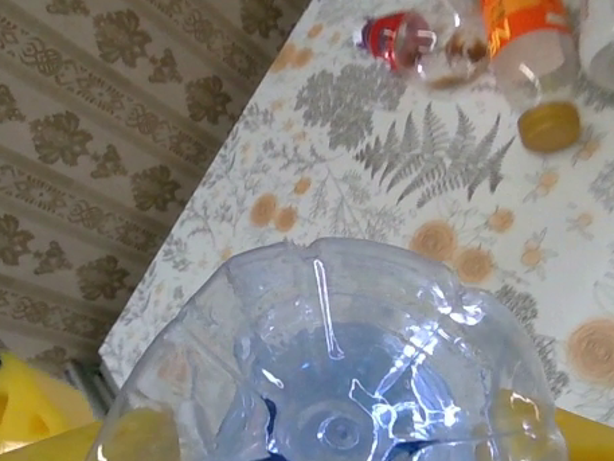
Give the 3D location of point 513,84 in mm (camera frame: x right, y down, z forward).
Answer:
(156, -111, 393)

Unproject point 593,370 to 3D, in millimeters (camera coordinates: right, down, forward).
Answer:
(174, 85, 315)

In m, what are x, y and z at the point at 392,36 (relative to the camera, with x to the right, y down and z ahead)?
(0.078, -0.176, 0.475)

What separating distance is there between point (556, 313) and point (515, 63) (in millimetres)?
182

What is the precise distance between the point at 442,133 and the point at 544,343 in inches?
7.93

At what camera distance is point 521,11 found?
37.6cm

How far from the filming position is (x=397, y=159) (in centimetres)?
48.0

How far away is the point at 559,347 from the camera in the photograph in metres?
0.33

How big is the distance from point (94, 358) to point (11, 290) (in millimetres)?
159

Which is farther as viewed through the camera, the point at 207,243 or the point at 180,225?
the point at 180,225

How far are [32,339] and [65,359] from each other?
57 mm

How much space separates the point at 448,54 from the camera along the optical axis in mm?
470

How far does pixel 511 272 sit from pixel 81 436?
0.34m

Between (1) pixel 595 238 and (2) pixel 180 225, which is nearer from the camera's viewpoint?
(1) pixel 595 238

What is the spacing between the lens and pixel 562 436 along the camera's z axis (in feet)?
0.24

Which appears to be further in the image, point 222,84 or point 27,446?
point 222,84

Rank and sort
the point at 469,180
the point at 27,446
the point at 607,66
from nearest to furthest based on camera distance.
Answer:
1. the point at 27,446
2. the point at 607,66
3. the point at 469,180

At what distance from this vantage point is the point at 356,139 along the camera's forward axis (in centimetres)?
52.5

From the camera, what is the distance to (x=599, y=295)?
0.33 m

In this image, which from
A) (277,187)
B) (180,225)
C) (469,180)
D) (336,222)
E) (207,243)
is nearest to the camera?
(469,180)

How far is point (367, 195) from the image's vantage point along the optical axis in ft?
1.60

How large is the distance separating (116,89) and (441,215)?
0.44m

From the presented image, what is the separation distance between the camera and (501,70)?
15.57 inches
